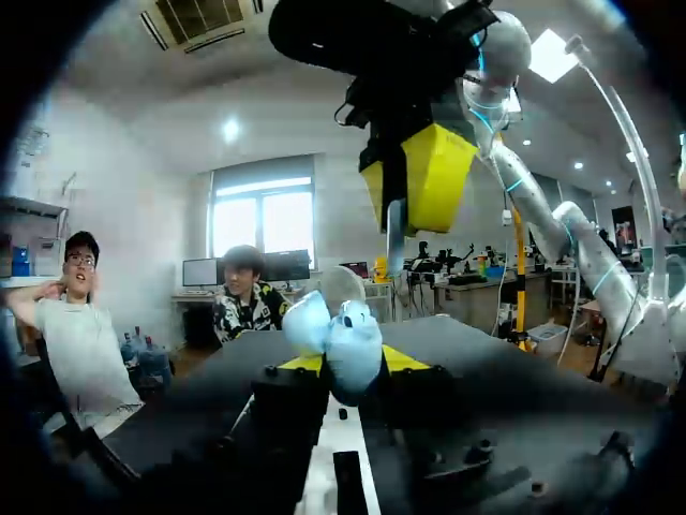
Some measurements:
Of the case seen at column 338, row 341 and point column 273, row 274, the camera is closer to the case seen at column 338, row 341.
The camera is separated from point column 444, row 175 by 7.0 centimeters.
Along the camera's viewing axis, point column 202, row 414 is 20.8 centimeters out.
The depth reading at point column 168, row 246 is 212.5 centimeters.
